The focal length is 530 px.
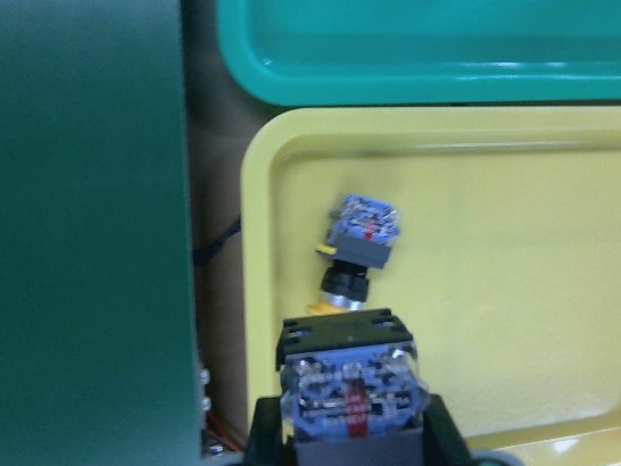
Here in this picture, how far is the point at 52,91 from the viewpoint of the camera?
214mm

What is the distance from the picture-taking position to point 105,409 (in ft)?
0.786

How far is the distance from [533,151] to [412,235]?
0.325ft

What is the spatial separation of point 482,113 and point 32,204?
23.7 cm

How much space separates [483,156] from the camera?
33.6cm

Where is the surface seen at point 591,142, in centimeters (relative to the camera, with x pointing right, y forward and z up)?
(18.6, 34.5, 6.0)

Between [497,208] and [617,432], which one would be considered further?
[617,432]

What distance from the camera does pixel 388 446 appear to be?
134mm

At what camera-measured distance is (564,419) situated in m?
0.385

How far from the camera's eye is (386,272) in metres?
0.336

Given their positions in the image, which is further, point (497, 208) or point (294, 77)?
point (497, 208)

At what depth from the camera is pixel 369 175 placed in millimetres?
322

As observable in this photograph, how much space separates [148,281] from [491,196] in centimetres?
22.4

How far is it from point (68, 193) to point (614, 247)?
0.351 m

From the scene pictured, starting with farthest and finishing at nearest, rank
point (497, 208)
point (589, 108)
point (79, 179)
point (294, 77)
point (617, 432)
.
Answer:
point (617, 432), point (497, 208), point (589, 108), point (294, 77), point (79, 179)

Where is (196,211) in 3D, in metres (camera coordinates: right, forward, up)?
(-0.066, 0.305, 0.012)

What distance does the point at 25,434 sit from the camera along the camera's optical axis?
23.3 cm

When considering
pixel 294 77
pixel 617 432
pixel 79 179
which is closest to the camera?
pixel 79 179

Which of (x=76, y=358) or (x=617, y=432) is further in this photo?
(x=617, y=432)

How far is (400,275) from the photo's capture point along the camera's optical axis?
1.110 feet

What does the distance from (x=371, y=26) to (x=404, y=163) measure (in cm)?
8.3

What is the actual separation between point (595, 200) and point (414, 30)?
17.3 cm

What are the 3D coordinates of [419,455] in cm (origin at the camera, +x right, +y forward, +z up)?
(2.8, 13.6, -5.8)
